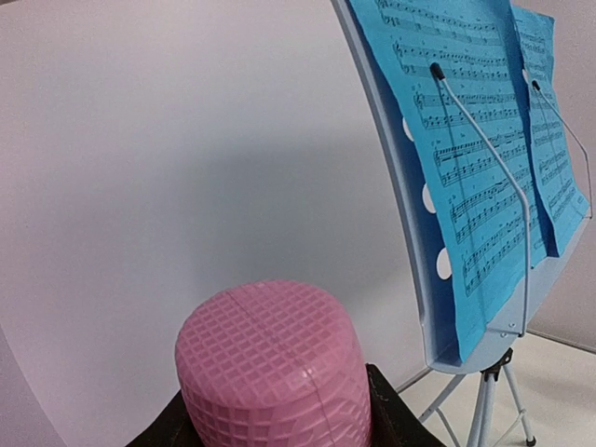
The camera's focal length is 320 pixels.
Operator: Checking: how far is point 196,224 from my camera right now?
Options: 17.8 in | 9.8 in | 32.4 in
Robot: 17.8 in
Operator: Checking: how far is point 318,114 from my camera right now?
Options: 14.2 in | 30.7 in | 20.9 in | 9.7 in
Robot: 20.9 in
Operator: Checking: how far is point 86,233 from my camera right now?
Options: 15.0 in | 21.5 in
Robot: 15.0 in
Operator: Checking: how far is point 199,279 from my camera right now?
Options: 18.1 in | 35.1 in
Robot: 18.1 in
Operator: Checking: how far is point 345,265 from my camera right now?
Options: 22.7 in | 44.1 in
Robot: 22.7 in
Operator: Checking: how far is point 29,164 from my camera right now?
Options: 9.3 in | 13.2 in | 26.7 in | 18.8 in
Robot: 13.2 in
